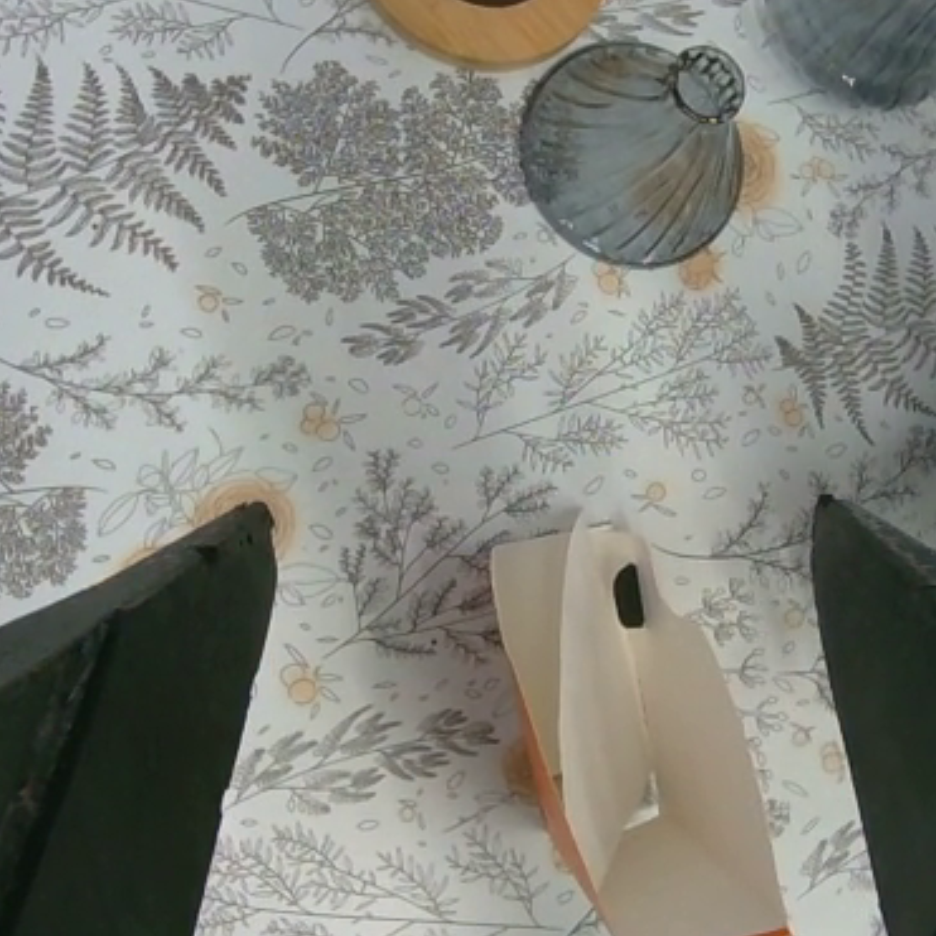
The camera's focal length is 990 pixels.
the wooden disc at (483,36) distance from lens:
43.8 cm
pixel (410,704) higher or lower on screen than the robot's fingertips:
lower
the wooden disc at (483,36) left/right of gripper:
left
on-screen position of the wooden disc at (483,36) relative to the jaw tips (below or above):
above
